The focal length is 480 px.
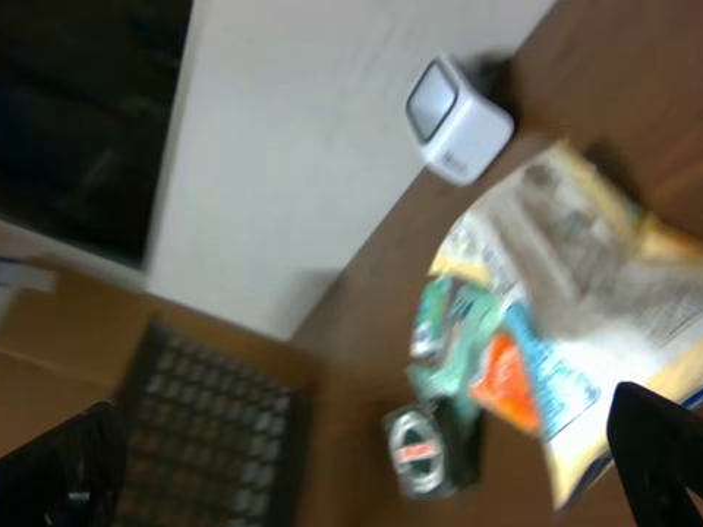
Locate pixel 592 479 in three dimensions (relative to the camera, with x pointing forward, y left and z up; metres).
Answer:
(0.195, -0.100, -0.090)

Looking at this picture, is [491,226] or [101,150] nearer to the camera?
[491,226]

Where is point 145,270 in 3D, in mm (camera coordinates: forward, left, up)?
(1042, 449, -14)

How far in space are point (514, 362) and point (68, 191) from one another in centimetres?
119.0

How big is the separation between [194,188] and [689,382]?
2.535ft

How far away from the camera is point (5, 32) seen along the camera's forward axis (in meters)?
1.27

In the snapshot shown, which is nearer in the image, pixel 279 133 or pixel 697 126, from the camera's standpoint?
pixel 697 126

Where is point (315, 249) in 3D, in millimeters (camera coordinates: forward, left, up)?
(890, 66, 26)

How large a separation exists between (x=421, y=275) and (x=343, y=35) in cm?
30.3

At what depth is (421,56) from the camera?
22.56 inches

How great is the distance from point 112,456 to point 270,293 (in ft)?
3.10

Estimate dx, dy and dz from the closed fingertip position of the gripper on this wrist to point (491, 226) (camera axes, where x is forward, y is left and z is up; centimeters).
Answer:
(17.7, -8.0, 5.6)

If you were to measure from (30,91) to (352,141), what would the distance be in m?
1.04

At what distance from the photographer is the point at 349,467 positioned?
0.54 metres

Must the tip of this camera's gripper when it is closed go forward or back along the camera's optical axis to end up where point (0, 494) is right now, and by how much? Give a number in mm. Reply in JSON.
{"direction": "back", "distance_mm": 31}

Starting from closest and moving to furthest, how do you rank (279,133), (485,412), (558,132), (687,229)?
1. (687,229)
2. (485,412)
3. (558,132)
4. (279,133)

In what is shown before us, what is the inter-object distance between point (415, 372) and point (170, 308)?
85.0cm

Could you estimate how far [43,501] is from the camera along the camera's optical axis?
71mm

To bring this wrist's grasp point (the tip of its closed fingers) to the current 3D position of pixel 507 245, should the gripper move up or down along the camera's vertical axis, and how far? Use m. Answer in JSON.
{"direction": "up", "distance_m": 0.044}

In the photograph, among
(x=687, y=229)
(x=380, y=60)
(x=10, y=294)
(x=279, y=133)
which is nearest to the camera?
(x=687, y=229)

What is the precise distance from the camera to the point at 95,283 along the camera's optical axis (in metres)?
1.07

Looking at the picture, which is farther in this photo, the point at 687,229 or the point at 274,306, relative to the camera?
the point at 274,306

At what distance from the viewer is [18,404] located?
2.887ft

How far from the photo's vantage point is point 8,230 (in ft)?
3.42

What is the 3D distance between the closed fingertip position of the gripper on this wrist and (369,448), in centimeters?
44.3

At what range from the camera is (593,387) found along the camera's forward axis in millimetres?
190

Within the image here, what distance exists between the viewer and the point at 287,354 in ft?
3.56
